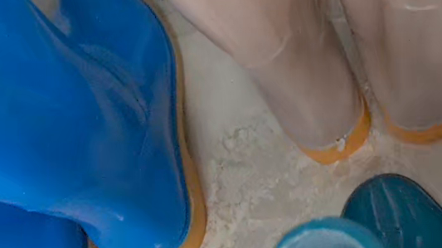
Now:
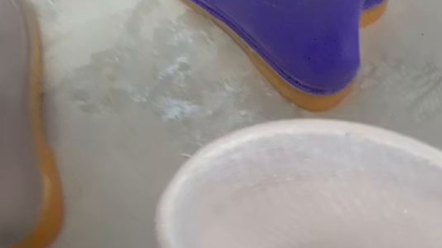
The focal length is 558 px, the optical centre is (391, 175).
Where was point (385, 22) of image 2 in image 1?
out of view
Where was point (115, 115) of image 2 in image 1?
out of view
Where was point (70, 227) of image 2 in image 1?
out of view
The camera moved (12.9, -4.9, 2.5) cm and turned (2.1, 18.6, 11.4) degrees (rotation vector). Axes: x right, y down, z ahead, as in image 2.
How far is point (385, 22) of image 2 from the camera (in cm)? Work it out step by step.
Match in image 1: out of view, so can't triangulate
Estimated depth ≈ 43.8 cm
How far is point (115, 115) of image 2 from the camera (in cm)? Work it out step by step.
Match in image 1: out of view, so can't triangulate
Estimated depth ≈ 39.5 cm
